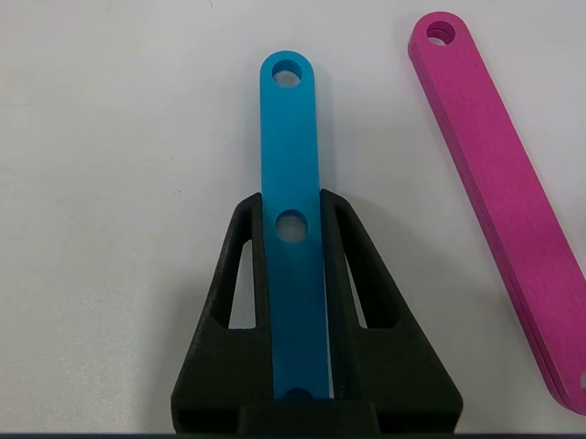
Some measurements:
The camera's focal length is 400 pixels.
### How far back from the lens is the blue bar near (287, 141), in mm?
123 mm.

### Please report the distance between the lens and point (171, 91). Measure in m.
0.135 m.

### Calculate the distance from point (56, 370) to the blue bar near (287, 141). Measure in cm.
10.0 cm.

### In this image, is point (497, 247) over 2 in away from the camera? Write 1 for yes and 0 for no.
1

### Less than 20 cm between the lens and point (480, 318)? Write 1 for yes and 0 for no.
1

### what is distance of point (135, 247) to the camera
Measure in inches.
4.9 in.

